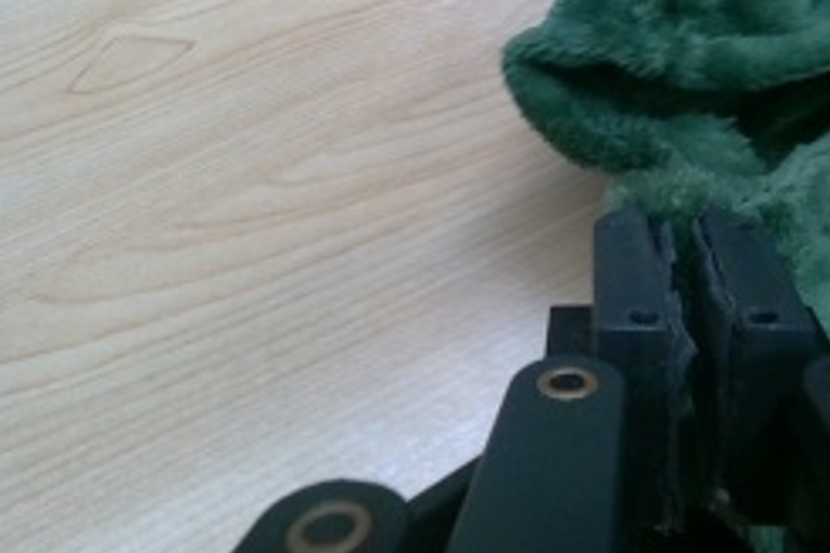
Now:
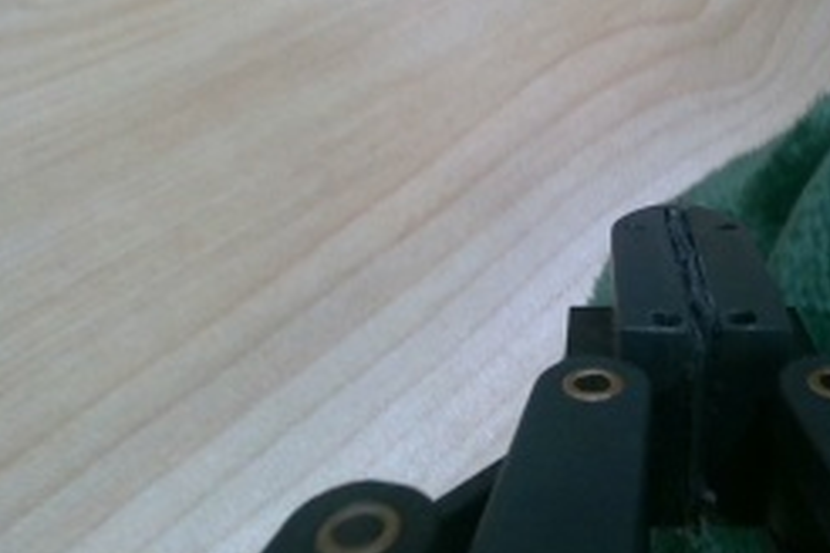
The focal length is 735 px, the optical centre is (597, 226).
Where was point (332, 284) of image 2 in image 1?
hidden
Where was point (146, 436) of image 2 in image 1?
out of view
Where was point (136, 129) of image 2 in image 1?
[378, 335]
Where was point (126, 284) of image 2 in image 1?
hidden
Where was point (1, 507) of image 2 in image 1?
out of view
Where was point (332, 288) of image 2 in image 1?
hidden
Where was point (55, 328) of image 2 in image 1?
out of view
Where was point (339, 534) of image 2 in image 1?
on the gripper
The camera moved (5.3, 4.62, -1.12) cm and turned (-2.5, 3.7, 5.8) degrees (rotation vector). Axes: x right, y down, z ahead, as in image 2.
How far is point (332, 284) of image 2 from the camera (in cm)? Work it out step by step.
Match in image 1: hidden, so can't triangulate
Depth by eye ≈ 16.5 cm
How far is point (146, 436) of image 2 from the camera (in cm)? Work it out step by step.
Match in image 1: out of view, so can't triangulate
Depth by eye ≈ 14.6 cm
